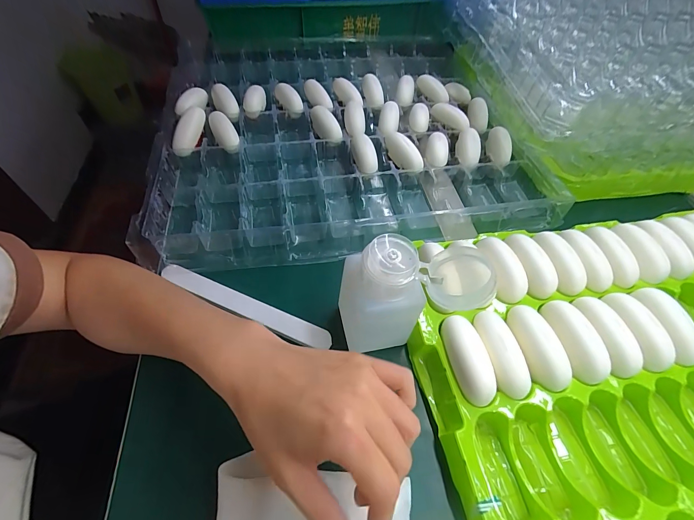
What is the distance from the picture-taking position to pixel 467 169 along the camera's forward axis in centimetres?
40.5

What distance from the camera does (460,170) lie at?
0.401 metres

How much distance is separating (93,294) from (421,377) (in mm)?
262

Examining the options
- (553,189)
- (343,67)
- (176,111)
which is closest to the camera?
(553,189)

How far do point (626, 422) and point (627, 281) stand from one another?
126mm

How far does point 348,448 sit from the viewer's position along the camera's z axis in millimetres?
153

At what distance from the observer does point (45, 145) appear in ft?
4.139

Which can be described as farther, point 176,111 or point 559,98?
point 176,111

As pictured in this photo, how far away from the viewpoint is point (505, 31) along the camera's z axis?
0.396m

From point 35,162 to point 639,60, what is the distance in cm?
178.1

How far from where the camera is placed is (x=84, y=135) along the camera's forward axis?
1309mm

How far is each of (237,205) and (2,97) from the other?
144.0 centimetres

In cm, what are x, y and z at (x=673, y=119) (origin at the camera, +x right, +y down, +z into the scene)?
(33.8, -14.6, 33.9)

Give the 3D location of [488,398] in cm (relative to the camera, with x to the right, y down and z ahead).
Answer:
(10.1, 9.9, 23.4)

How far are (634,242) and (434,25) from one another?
21.23 inches

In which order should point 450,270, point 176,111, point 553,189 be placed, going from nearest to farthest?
point 450,270 → point 553,189 → point 176,111

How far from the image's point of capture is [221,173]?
1.337ft

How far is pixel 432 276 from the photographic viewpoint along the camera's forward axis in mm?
220

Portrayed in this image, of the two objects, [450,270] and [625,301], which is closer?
[450,270]

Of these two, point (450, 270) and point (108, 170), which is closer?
point (450, 270)

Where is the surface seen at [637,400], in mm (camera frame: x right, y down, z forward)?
(232, 113, 262)

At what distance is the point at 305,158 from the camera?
0.419m

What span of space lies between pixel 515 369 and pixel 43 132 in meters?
1.722
